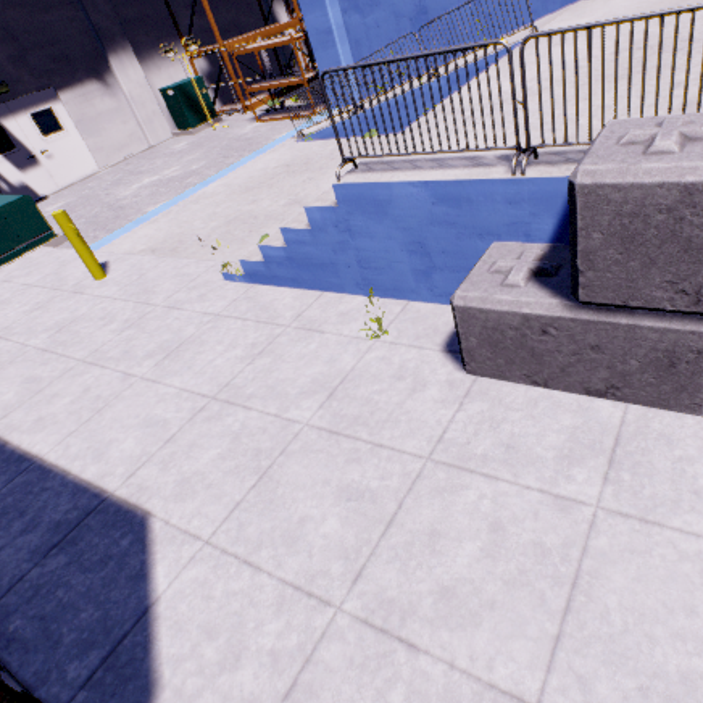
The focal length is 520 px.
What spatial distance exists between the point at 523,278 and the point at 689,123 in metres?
1.47

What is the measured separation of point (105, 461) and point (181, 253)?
5091 mm

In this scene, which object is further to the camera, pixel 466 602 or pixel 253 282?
pixel 253 282

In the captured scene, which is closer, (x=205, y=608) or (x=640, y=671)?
(x=640, y=671)

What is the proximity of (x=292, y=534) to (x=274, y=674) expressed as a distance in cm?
92

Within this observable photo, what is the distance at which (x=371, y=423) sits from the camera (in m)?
4.46

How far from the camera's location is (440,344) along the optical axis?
5050 millimetres

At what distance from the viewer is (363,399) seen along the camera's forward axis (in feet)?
15.5

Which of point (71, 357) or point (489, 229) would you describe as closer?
point (489, 229)

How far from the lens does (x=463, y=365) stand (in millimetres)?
4611

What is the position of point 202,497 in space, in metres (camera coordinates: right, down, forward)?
(-1.20, 1.19, 4.35)

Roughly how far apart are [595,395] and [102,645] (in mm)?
3907

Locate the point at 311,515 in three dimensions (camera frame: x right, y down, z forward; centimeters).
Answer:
(-28, 122, 387)

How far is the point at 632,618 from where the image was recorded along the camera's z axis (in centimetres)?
267

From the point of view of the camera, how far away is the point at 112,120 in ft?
58.2

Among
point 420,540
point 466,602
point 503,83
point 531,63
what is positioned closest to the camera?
point 466,602

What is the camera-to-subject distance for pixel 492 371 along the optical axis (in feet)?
14.4

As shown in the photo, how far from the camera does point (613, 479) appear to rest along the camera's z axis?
3.34m

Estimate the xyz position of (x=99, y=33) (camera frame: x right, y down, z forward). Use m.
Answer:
(-7.74, -9.90, 16.83)

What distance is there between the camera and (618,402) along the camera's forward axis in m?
3.83

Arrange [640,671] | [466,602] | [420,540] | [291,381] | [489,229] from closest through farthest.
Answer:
[640,671]
[466,602]
[420,540]
[489,229]
[291,381]

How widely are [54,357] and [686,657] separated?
294 inches

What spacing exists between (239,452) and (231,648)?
170 cm
